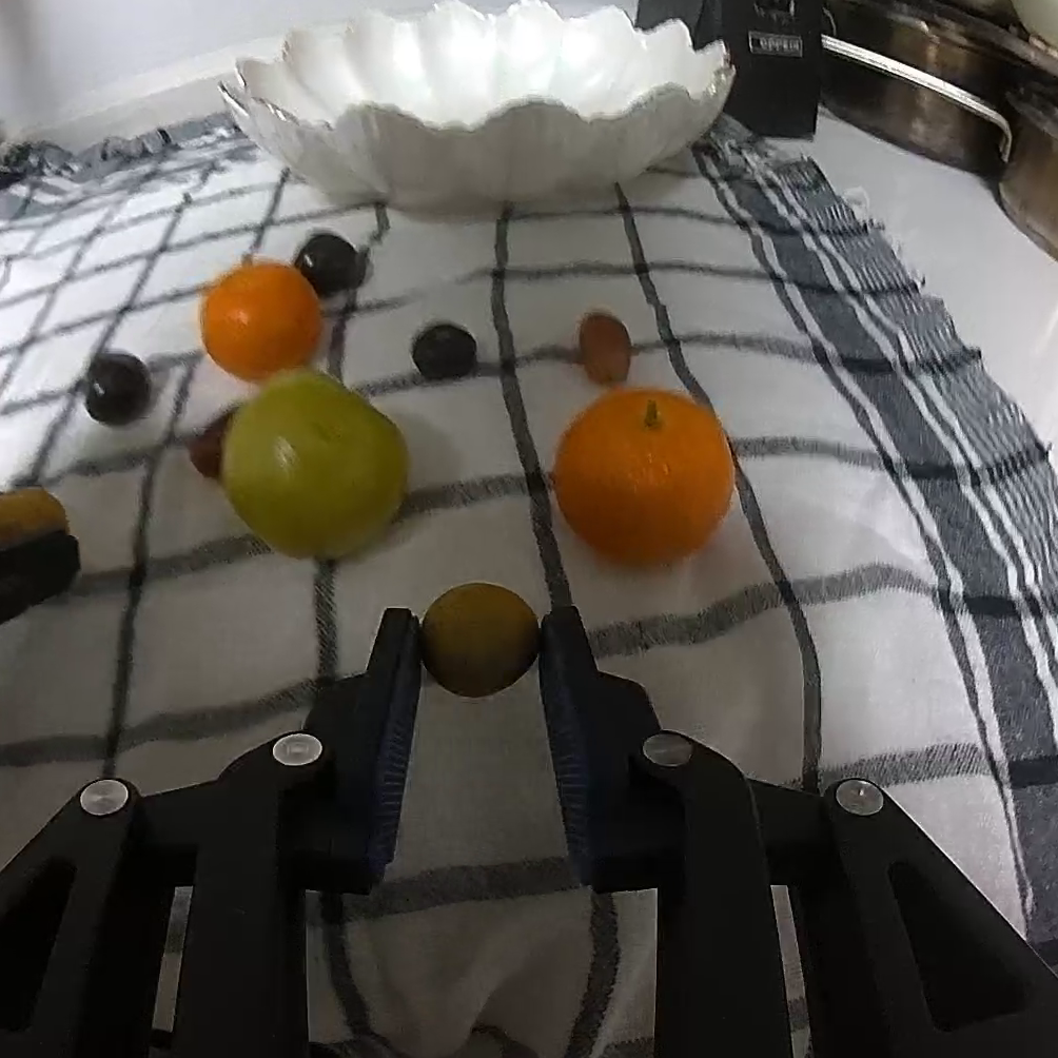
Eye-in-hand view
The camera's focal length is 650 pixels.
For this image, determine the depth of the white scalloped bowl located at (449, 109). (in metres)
About 0.399 m.

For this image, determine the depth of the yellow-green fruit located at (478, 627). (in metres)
About 0.113 m.

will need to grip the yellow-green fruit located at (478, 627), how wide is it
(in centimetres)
Looks like 2.2 cm.

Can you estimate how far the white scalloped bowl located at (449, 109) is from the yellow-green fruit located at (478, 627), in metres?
~0.390 m

